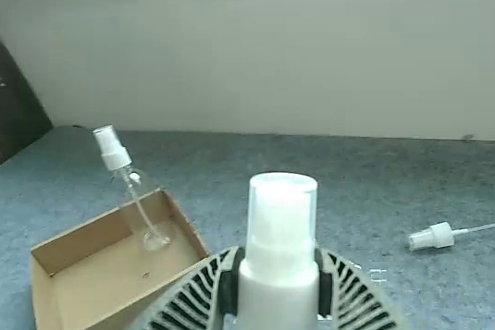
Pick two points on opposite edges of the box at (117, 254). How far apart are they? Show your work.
Physical span ~ 17.9 cm
Opposite edges: (36, 328), (174, 203)
Span in pixels = sqrt((174 - 36)**2 + (328 - 203)**2) = 186 px
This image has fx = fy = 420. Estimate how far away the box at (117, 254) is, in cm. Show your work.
Distance from the camera = focal length * physical span / span in pixels = 420 * 17.9 / 186 = 40.4 cm
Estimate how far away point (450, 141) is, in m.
0.53
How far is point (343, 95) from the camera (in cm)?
54.9
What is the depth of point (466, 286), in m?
0.36
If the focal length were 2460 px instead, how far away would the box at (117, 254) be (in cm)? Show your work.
Distance from the camera = focal length * physical span / span in pixels = 2460 * 17.9 / 186 = 236.7 cm
